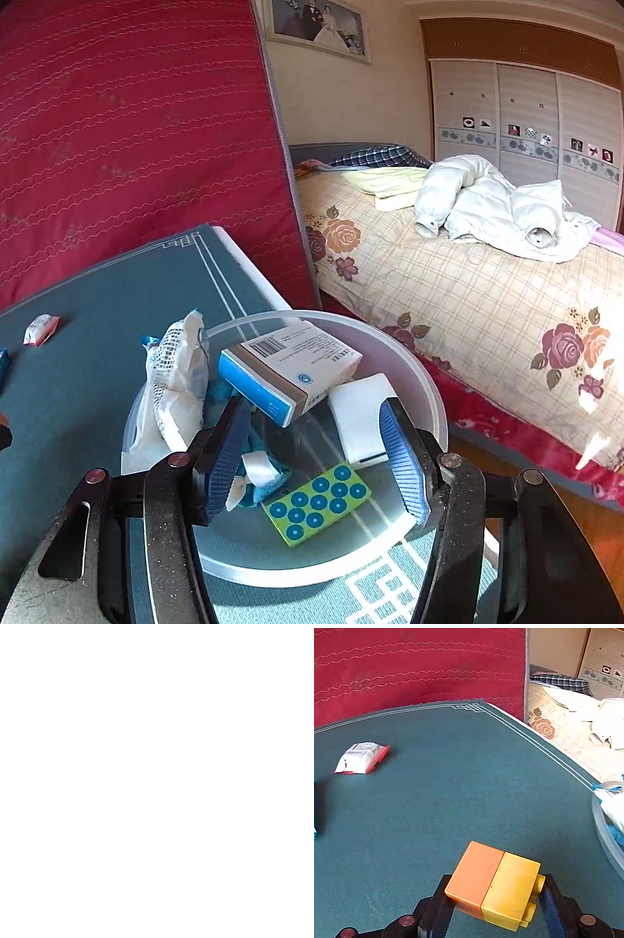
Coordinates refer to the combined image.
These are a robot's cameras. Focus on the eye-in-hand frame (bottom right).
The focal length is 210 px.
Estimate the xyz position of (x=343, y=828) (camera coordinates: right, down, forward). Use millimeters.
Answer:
(-142, 42, 205)

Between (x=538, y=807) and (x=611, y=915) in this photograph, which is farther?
(x=538, y=807)

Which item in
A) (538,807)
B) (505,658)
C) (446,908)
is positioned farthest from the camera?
(505,658)

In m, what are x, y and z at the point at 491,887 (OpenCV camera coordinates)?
(0.010, 0.048, 0.089)

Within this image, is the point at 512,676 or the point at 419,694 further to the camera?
the point at 512,676

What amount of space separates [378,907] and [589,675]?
3948 mm

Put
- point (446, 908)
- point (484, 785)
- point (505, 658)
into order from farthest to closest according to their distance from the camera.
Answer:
point (505, 658), point (484, 785), point (446, 908)

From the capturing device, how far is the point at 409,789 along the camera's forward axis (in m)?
0.264

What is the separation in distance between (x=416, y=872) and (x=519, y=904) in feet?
0.395

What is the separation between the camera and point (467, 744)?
377mm

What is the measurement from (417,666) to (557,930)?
66.6 cm

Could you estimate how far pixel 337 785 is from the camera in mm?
260

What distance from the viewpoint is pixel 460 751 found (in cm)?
35.3

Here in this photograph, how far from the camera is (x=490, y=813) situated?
246 mm

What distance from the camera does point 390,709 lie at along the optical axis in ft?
1.667

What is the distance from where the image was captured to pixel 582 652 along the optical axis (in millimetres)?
2750

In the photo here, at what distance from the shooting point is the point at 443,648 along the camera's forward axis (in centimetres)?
57.4

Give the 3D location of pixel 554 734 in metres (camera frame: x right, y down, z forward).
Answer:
(0.406, -0.251, 0.971)

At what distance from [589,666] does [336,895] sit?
13.110 feet

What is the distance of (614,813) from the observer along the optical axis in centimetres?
19.3

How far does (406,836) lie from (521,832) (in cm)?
12.4

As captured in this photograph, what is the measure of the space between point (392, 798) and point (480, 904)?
0.195 meters

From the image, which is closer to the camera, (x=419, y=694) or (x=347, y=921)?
(x=347, y=921)
